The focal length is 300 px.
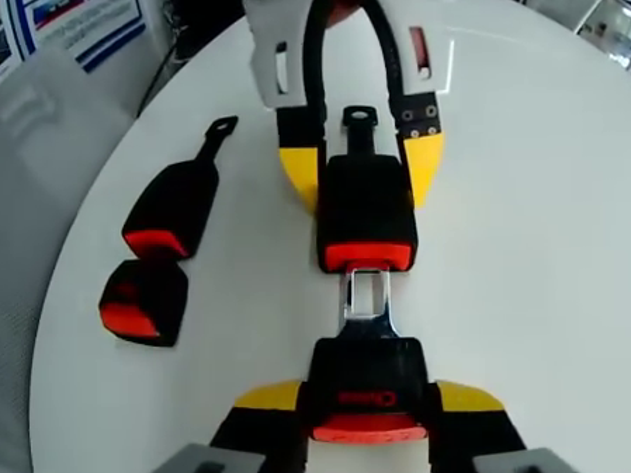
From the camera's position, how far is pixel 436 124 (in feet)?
0.451

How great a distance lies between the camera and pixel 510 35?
424 millimetres

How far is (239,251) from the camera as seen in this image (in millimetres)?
179

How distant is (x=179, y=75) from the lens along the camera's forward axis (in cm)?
39.1

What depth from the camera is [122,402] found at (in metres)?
0.131

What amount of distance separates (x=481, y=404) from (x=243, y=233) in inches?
6.30

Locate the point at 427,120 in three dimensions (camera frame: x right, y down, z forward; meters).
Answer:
(0.056, -0.061, 0.136)

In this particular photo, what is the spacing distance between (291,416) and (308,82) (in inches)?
5.69

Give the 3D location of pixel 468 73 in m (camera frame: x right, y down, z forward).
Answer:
(0.180, -0.208, 0.293)

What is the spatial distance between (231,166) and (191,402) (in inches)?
6.75

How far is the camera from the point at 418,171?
15.3 centimetres

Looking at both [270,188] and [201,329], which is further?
[270,188]

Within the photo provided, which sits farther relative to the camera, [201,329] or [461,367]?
[201,329]

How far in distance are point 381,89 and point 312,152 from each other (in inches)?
6.77

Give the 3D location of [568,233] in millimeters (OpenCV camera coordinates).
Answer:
(177, -5, 155)

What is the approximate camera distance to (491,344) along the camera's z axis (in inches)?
4.97

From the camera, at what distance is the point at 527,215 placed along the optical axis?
168mm

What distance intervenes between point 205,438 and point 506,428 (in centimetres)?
13.5

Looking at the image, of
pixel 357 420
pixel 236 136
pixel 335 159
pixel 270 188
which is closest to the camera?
pixel 357 420

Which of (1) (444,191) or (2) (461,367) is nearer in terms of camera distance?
(2) (461,367)

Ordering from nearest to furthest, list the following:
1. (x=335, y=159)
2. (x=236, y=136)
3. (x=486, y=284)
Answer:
(x=486, y=284), (x=335, y=159), (x=236, y=136)

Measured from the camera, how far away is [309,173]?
0.164 m

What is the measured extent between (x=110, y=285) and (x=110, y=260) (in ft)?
0.225
